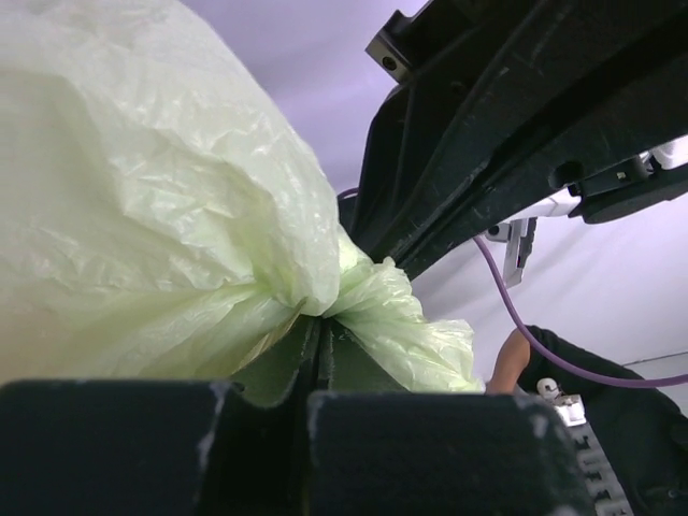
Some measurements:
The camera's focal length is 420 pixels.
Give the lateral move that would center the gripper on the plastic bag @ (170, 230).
4.0 cm left
